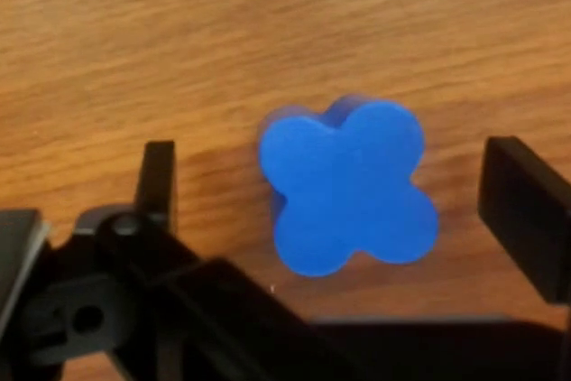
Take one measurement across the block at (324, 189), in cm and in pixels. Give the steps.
Actual size ~ 3.1 cm
Endpoints: (276, 198), (412, 173)
Size in the image = sqrt((412 - 276)**2 + (198 - 173)**2) = 138 px
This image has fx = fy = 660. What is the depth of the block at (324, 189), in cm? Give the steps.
Depth = focal length * actual size / size in the image = 660 * 3.1 / 138 = 14.8 cm
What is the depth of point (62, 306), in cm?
11.2
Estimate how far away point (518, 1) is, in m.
0.178
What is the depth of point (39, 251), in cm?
11.1
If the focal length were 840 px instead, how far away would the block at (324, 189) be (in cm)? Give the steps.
Depth = focal length * actual size / size in the image = 840 * 3.1 / 138 = 18.9 cm
